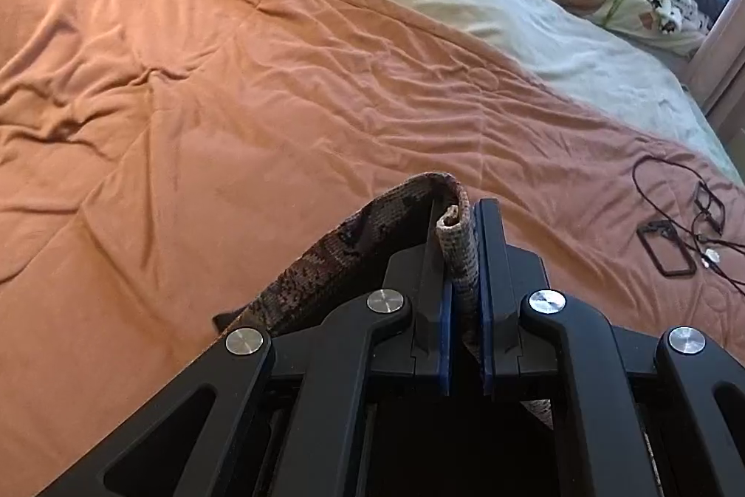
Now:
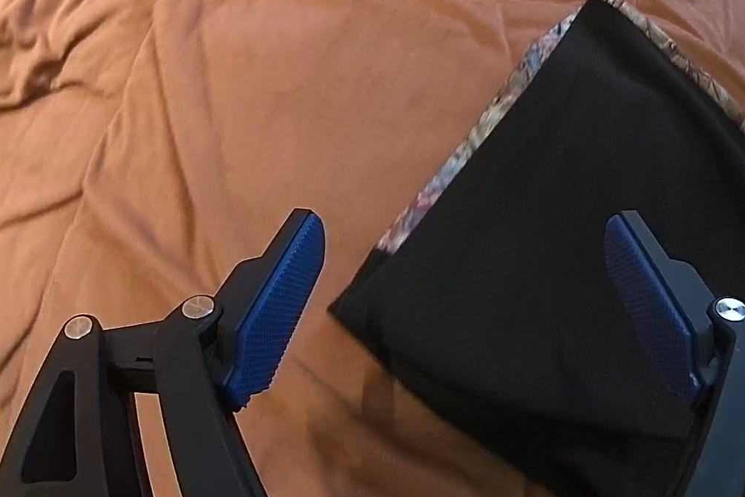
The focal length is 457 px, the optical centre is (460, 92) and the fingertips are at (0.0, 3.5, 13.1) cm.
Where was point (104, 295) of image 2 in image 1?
[77, 272]
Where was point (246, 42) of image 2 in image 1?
[207, 154]
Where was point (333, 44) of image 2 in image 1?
[260, 168]
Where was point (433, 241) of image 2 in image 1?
[304, 298]
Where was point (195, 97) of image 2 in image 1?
[169, 176]
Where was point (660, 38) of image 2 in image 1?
[474, 211]
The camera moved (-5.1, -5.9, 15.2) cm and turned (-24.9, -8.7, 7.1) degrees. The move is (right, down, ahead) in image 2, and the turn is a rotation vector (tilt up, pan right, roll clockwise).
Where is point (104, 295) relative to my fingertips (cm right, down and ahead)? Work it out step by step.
In image 1: (77, 272)
Lens distortion: too large to triangulate
Estimated depth ≈ 16.8 cm
Right of the camera ≈ -18.8 cm
Down from the camera ≈ 10.7 cm
Offset = (right, down, depth) - fingertips = (-18.8, 10.7, 16.8) - (0.0, 3.5, 13.1) = (-18.8, 7.2, 3.7) cm
Would the fingertips close on that exact spot? no
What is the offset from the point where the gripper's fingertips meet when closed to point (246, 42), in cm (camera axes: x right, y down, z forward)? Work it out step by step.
In image 1: (207, 154)
Lens distortion: too large to triangulate
Estimated depth ≈ 25.6 cm
Right of the camera ≈ -13.0 cm
Down from the camera ≈ -3.1 cm
Offset = (right, down, depth) - fingertips = (-13.0, -3.1, 25.6) - (0.0, 3.5, 13.1) = (-13.0, -6.6, 12.5) cm
Would the fingertips close on that exact spot? no
